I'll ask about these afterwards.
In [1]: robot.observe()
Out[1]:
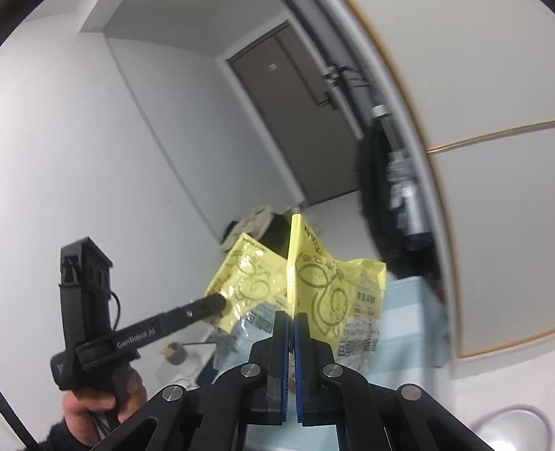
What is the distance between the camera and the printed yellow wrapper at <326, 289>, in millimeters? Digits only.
137
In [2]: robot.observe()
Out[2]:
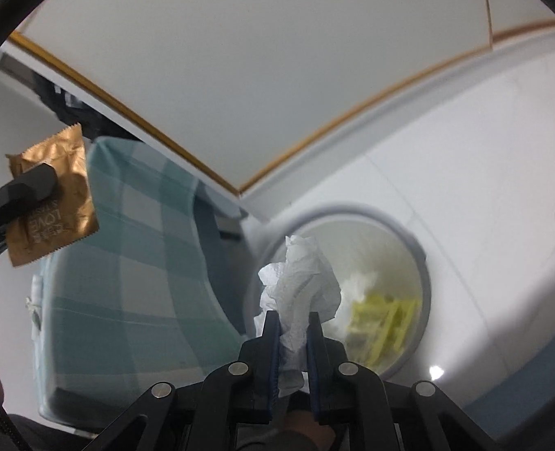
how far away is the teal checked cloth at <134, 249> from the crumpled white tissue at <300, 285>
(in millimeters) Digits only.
262
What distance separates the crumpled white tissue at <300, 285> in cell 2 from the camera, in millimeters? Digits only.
119
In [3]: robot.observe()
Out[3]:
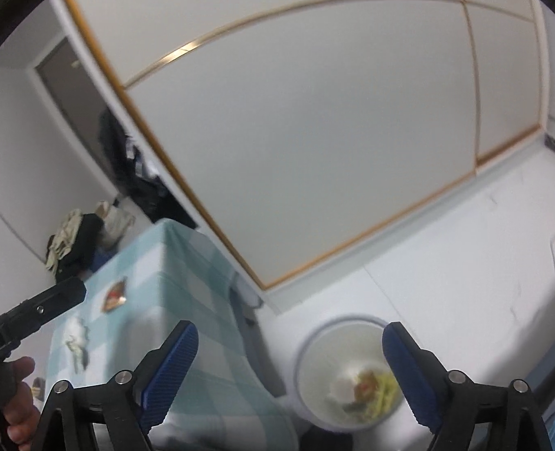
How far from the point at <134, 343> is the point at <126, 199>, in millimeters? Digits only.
2590
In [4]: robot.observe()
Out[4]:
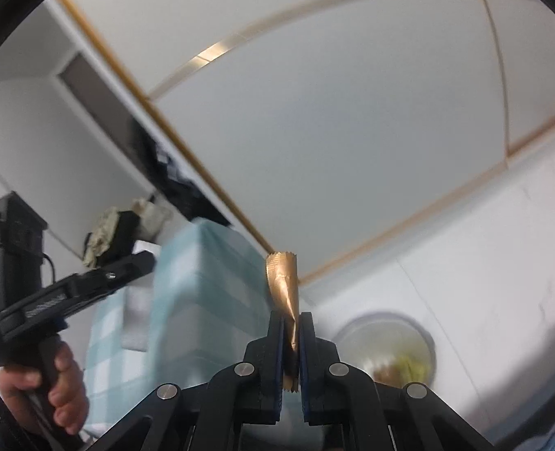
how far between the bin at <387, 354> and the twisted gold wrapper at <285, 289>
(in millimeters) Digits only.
510
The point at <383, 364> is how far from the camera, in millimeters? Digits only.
479
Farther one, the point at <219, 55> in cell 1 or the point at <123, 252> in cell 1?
point at <219, 55> in cell 1
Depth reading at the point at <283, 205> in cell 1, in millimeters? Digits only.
2665
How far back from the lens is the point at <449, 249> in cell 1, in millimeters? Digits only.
384
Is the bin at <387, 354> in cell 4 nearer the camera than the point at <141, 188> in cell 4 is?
yes
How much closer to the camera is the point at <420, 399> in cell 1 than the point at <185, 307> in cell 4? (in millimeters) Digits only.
299
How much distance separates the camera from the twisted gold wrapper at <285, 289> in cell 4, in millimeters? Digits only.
124
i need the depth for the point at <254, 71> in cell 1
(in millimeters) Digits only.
2415
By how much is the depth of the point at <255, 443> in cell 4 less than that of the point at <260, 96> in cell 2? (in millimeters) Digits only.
136
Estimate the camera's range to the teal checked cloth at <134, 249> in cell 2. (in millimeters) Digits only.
291
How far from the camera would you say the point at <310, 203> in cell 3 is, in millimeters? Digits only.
533
